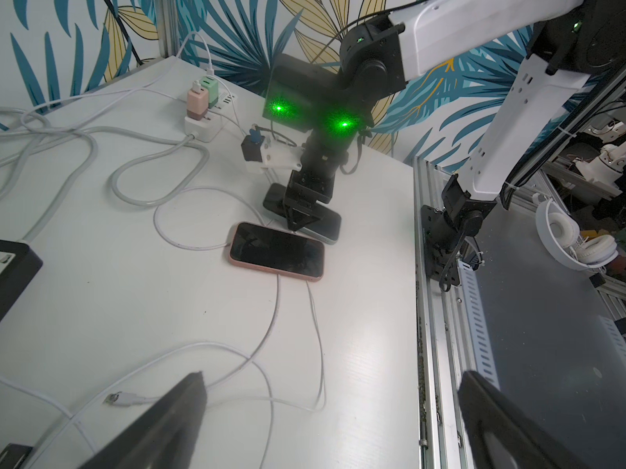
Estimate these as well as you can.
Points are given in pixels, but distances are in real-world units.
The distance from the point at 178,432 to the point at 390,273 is 440 millimeters.
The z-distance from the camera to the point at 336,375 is 351 millimeters.
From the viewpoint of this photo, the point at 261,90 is 763 millimeters away.
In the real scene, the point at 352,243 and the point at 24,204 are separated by 478 millimeters, point to point.
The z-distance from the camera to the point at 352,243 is 499 millimeters.
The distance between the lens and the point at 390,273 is 481 millimeters.
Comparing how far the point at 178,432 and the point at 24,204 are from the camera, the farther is the point at 24,204.
